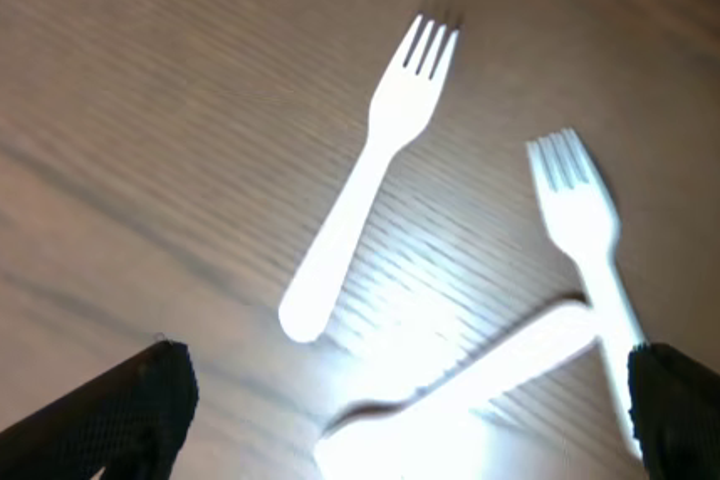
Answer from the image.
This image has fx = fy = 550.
**How far would the fingers have to move in a straight line to touch the white fork at (413, 78)?**
15.9 centimeters

**Need depth of the white handle at (309, 297) from the camera.**
26.2 centimeters

**Give me the side offset to the white handle at (309, 297), measured from the fingertips.**
left by 4.5 centimeters

